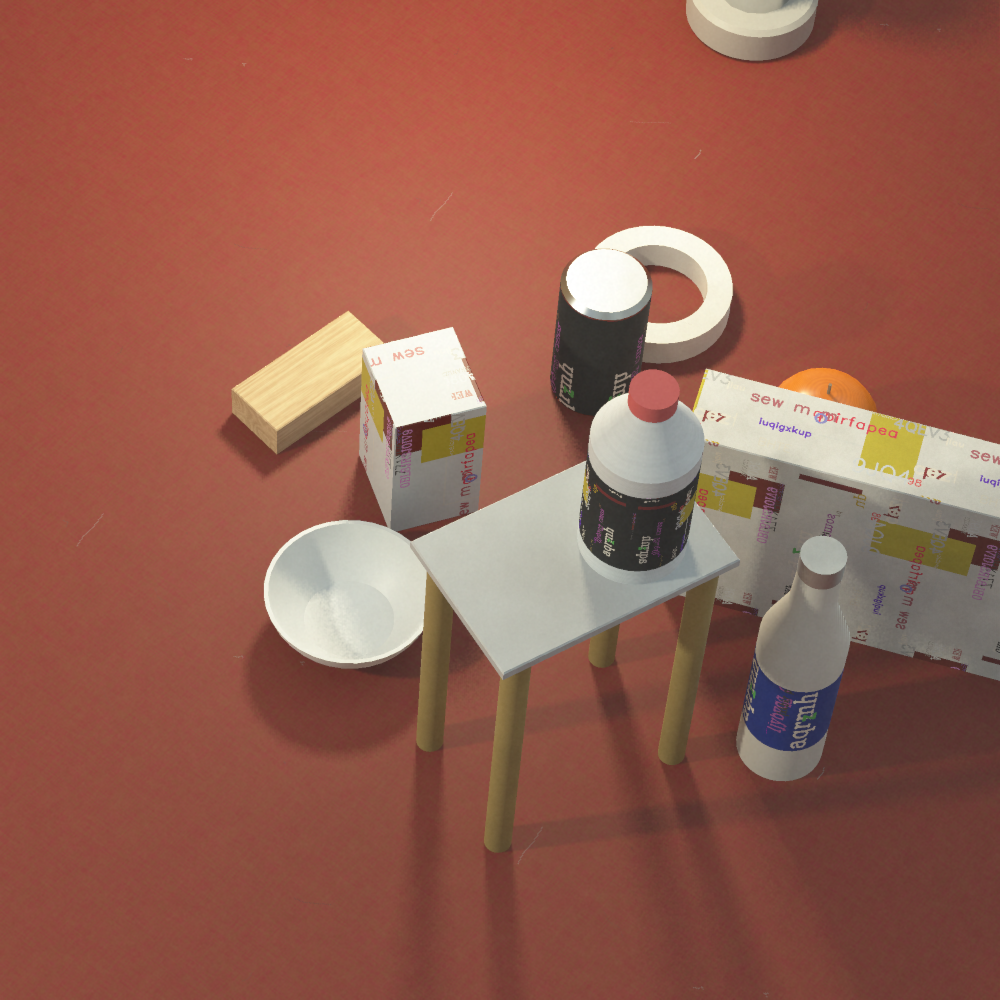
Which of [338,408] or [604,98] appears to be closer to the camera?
[338,408]

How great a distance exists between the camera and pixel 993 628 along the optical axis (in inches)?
89.71

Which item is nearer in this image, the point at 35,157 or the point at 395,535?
the point at 395,535

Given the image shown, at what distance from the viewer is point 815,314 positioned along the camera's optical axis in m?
2.509

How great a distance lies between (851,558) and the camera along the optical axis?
2.261 m

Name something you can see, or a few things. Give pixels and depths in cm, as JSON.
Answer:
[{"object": "box", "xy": [421, 429], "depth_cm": 228.0}]

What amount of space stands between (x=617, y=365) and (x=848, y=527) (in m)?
0.246

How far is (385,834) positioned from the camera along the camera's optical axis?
2229 millimetres

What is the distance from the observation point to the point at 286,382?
2.408m

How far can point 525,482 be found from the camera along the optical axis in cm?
240.4

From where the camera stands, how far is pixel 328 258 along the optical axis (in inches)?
99.04

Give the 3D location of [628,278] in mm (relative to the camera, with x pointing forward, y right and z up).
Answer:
(2362, 92, 158)

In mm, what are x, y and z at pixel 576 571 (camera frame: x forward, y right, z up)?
(2072, 48, -45)

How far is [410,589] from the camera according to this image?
7.626 feet

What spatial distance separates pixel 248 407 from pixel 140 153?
0.918 feet

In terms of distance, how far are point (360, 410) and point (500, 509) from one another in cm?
29.7

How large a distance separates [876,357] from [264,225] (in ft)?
1.563

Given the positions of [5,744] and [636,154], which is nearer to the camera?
[5,744]
